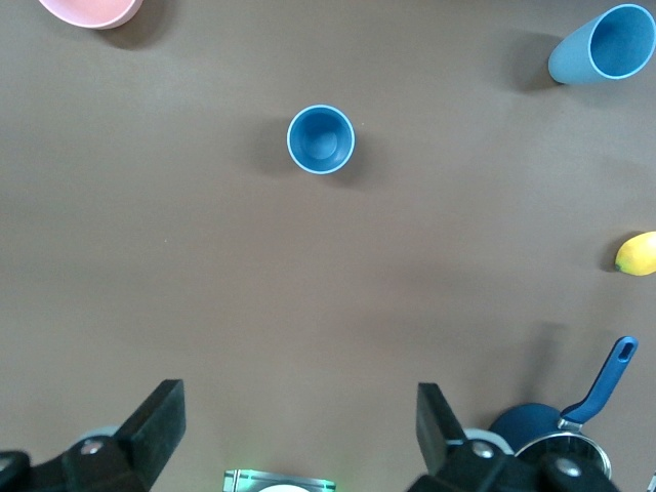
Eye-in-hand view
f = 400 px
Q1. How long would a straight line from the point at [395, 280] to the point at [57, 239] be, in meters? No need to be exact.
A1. 0.51 m

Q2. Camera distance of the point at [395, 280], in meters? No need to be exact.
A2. 0.62 m

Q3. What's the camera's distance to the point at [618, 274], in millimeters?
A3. 630 mm

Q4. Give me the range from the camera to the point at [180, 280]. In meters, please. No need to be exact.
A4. 0.61 m

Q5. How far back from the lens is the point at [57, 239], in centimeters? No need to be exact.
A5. 59 cm

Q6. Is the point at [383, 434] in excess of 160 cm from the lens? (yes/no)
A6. no

